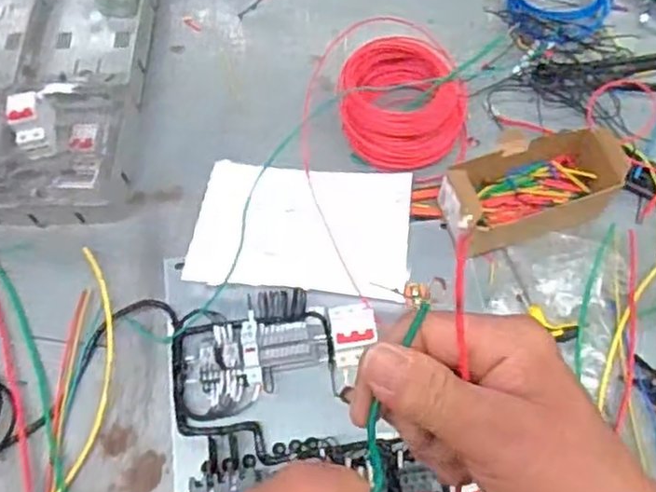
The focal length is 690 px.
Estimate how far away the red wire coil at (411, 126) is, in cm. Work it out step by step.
Opposite edges: (402, 35), (402, 171)
Actual size ~ 20.4 cm
Size in pixels = 171 - 35 = 136 px
Depth = focal length * actual size / size in pixels = 690 * 20.4 / 136 = 103.5 cm
